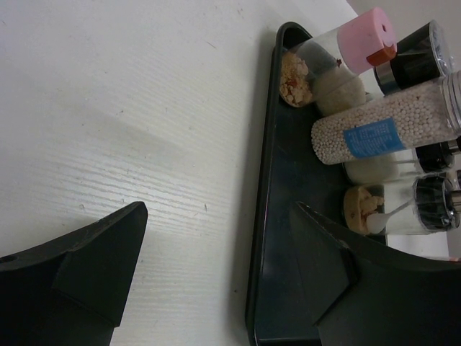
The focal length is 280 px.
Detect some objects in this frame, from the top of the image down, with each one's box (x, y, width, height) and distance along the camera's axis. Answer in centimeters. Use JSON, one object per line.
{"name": "clear bottle of beads", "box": [279, 8, 118, 99], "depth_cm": 27.8}
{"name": "black plastic tray", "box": [246, 22, 105, 324], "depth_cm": 25.5}
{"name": "clear bottle of beads", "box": [311, 71, 150, 93], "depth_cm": 24.6}
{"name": "jar with black lid", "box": [344, 137, 117, 48], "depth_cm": 30.5}

